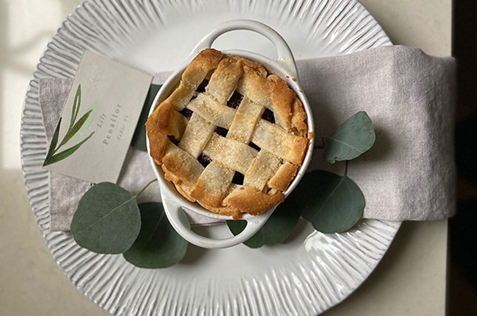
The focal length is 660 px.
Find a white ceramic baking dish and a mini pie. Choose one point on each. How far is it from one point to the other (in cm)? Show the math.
White ceramic baking dish: at (274, 68), depth ≈ 45.3 cm
Mini pie: at (229, 135), depth ≈ 44.9 cm
Gap across the image ≈ 5.5 cm
Depth gap = 45.3 − 44.9 = 0.4 cm
Total distance = √(gap across the image² + depth gap²) = √(5.5² + 0.4²) = 5.5 cm
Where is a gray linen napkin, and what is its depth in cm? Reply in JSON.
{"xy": [337, 96], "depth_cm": 48.5}
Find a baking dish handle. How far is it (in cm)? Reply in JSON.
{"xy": [205, 241], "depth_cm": 44.5}
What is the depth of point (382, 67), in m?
0.471
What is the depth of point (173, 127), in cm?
44.4
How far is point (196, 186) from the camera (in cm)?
43.9
